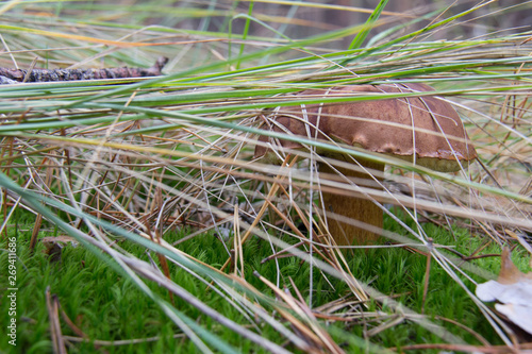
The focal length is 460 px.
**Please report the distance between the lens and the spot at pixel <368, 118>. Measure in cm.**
18.0

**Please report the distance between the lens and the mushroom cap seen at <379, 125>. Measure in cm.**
17.7

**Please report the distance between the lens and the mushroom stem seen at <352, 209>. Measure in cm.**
21.9

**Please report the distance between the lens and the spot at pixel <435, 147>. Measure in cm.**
18.0

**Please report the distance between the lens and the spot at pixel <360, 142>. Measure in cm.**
17.5

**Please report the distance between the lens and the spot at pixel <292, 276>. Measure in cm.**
18.5

